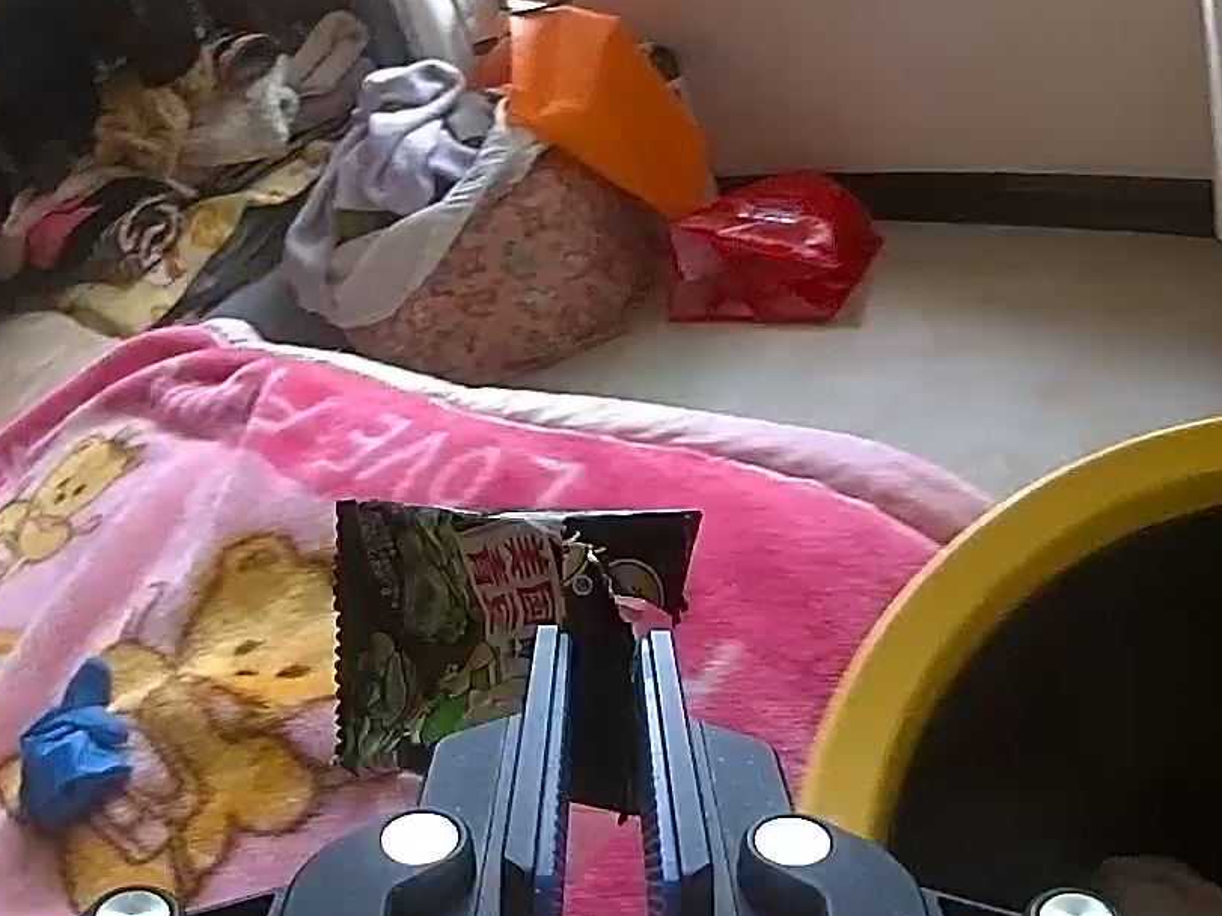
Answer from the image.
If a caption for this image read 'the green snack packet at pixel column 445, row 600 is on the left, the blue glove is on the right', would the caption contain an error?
Yes
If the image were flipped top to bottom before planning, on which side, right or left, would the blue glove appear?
Left
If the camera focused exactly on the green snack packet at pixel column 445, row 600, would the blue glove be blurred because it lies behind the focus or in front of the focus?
Behind the focus
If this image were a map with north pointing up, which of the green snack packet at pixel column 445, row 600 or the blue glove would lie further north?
The green snack packet
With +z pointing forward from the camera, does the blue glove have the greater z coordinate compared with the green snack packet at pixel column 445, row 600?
Yes
